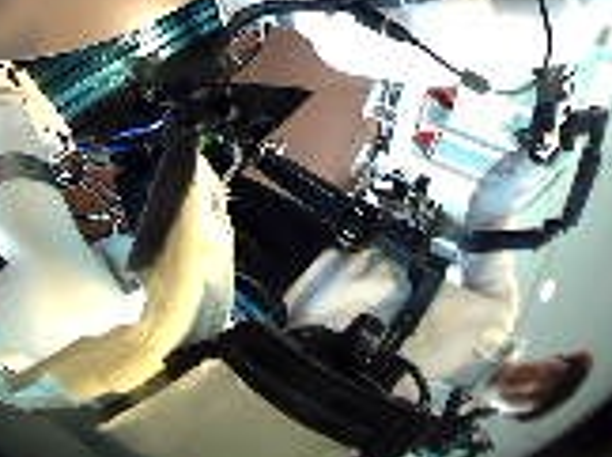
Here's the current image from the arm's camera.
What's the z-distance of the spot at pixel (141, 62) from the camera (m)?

The spot at pixel (141, 62) sits about 0.348 m away.

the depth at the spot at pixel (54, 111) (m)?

Roughly 0.301 m from the viewpoint.

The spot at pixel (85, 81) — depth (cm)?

It's about 30.8 cm away.

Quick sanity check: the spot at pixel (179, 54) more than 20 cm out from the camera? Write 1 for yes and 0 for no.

1

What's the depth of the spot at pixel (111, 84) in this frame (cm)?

Estimated at 34.2 cm.

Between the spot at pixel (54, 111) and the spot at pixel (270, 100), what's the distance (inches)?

Close to 13.8 in.

